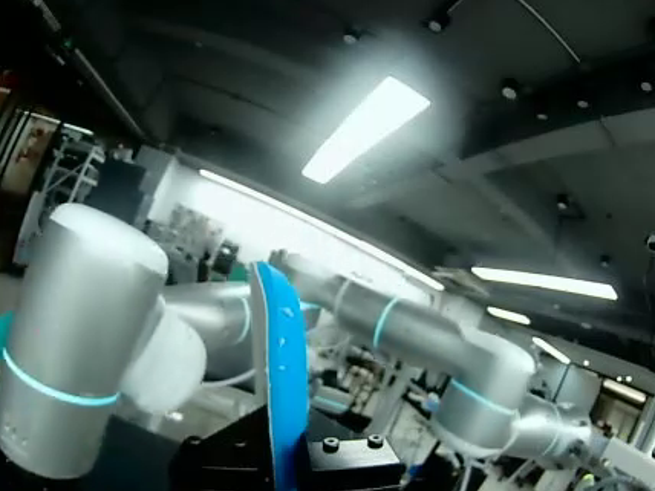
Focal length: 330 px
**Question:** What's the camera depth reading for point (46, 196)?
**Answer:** Around 9.4 feet.

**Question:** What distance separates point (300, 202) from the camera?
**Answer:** Around 15.9 feet.

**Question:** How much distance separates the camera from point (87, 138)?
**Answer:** Around 11.0 feet.

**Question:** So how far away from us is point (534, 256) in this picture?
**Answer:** Around 12.3 feet.

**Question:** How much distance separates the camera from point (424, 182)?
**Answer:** Around 11.2 feet.

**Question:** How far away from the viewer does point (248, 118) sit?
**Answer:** Around 12.7 feet.

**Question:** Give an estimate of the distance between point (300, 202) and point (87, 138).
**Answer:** Around 10.7 feet.

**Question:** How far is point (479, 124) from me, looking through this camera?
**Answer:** Around 7.9 feet.

